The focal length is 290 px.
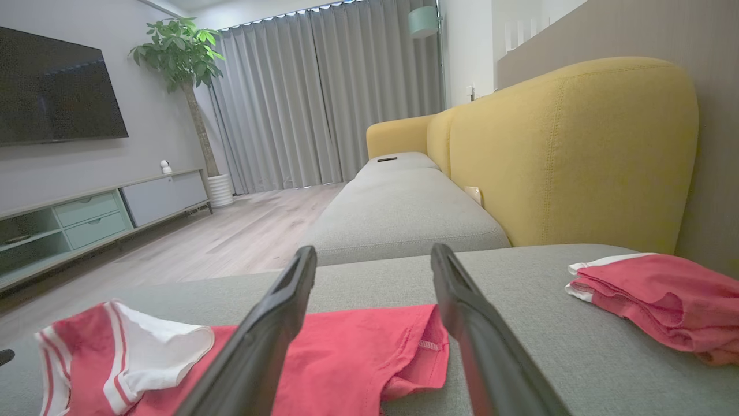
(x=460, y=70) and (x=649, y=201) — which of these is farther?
(x=460, y=70)

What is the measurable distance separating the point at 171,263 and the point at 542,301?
203.8cm

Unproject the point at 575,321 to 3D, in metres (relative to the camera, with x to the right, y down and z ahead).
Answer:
(0.214, 0.095, 0.290)

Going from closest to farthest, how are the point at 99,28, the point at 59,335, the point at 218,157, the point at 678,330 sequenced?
the point at 678,330 → the point at 59,335 → the point at 99,28 → the point at 218,157

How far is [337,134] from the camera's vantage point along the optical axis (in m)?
3.754

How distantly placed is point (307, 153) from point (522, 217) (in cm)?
357.9

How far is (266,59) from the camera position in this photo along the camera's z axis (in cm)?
349.8

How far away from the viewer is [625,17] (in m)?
0.661

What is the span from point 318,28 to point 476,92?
235.5cm

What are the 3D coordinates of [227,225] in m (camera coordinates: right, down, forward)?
(-1.253, -0.044, 2.492)

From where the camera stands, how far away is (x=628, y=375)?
22.5cm

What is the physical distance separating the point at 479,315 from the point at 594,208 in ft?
2.081

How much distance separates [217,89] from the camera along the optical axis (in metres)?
3.660

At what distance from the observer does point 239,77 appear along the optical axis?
3592 millimetres

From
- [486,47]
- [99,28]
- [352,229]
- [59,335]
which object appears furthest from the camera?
[99,28]

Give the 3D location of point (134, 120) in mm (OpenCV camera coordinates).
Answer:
(-2182, -1020, 2554)

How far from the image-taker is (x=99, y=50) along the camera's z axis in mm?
2160

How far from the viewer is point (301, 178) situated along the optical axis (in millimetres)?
3989

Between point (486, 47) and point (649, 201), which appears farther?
point (486, 47)

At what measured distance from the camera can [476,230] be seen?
2.254ft

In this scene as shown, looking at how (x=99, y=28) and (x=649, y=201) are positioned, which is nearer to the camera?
(x=649, y=201)

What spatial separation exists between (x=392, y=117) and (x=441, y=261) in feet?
12.560

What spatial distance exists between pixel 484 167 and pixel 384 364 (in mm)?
838
